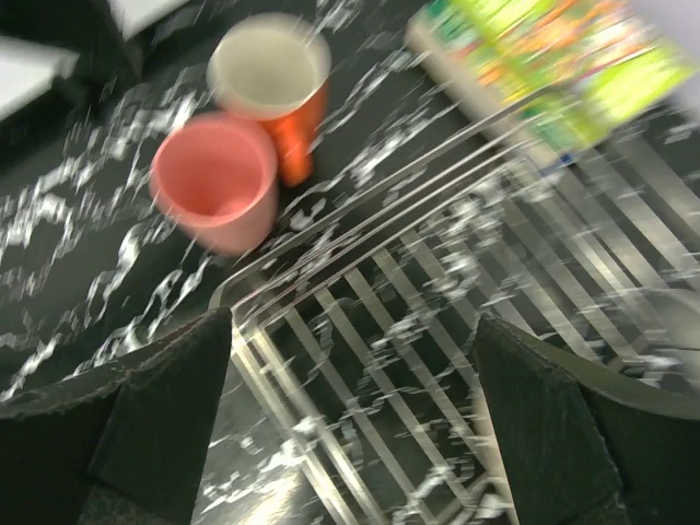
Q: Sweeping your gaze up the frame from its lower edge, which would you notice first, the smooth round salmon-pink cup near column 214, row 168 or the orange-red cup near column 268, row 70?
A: The smooth round salmon-pink cup.
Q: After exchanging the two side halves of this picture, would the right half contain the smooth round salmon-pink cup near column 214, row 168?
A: Yes.
